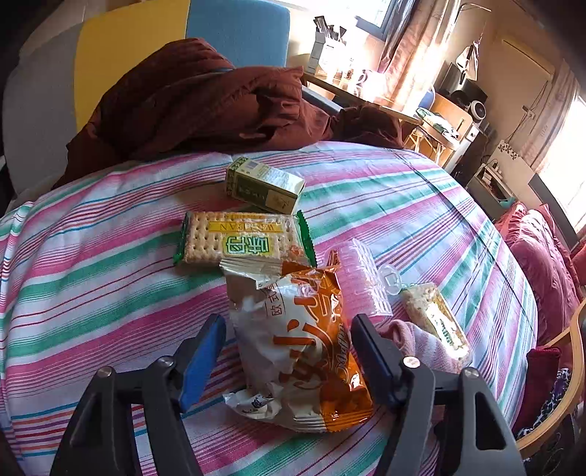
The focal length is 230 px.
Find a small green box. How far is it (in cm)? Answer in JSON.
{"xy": [264, 185], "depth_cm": 19.1}
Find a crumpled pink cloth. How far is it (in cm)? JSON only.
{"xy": [421, 340], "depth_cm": 13.3}
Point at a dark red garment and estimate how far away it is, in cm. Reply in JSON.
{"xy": [205, 98], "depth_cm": 17.0}
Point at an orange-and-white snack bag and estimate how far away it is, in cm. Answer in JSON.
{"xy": [296, 351], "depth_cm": 9.3}
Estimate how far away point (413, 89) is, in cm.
99.1
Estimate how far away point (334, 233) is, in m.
0.221
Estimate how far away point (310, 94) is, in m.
0.597
